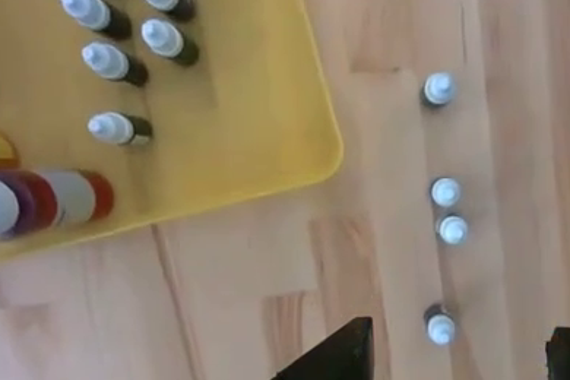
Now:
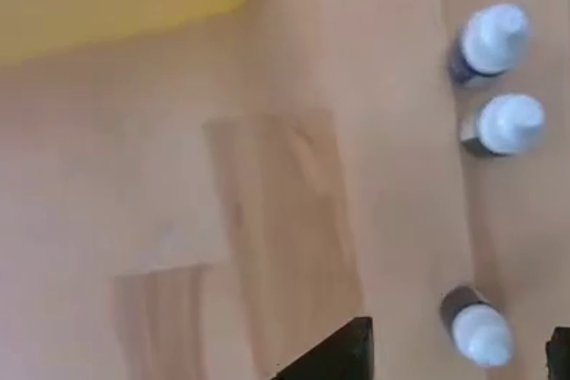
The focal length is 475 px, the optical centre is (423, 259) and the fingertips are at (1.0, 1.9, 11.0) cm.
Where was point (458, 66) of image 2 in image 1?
[432, 199]
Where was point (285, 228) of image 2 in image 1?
[345, 273]
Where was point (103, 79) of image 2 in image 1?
[260, 205]
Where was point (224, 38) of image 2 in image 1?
[318, 182]
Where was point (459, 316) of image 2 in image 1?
[430, 320]
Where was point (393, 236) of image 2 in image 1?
[400, 278]
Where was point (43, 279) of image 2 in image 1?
[229, 300]
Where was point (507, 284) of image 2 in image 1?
[460, 303]
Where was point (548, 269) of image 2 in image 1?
[483, 296]
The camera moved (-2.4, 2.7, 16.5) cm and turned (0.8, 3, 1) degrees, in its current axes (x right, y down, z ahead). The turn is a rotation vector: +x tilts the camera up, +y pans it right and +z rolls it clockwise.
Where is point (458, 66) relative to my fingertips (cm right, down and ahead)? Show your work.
In image 1: (432, 199)
Lens distortion: small
With the camera's turn undone = (432, 199) rotated by (-0.8, -3, -1) degrees = (406, 206)
Shift in y = 206 − 66 = 140 px
Pixels from centre = 206 − 259 = -53 px
Depth = (focal length × move down − pixels from centre × move ahead) ÷ shift = (475 × 2.7 − (-53) × 16.5) ÷ 140 = (1282.5 − (-874.5)) ÷ 140 = 2157 ÷ 140 = 15.4 cm
Right of the camera = (x − centre x) × depth ÷ focal length = (458 − 423) × 15.4 ÷ 475 = 1.1 cm
Down from the camera = (y − centre y) × depth ÷ focal length = (66 − 259) × 15.4 ÷ 475 = -6.3 cm
From the fingertips = (right, down, depth) − fingertips = (1.1, -6.3, 15.4) − (1.0, 1.9, 11.0) = (0.1, -8.2, 4.4) cm
Would closing now pinch that exact spot? no
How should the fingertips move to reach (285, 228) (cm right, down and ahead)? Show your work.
In image 1: (345, 273)
Lens distortion: small
With the camera's turn undone = (345, 273) rotated by (-0.8, -3, -1) degrees = (319, 281)
Shift in y = 281 − 228 = 53 px
Pixels from centre = 281 − 259 = 22 px
Depth = (focal length × move down − pixels from centre × move ahead) ÷ shift = (475 × 2.7 − 22 × 16.5) ÷ 53 = (1282.5 − 363) ÷ 53 = 919.5 ÷ 53 = 17.3 cm
Right of the camera = (x − centre x) × depth ÷ focal length = (285 − 423) × 17.3 ÷ 475 = -5.0 cm
Down from the camera = (y − centre y) × depth ÷ focal length = (228 − 259) × 17.3 ÷ 475 = -1.1 cm
From the fingertips = (right, down, depth) − fingertips = (-5.0, -1.1, 17.3) − (1.0, 1.9, 11.0) = (-6.0, -3.0, 6.3) cm
Would closing now pinch that exact spot? no
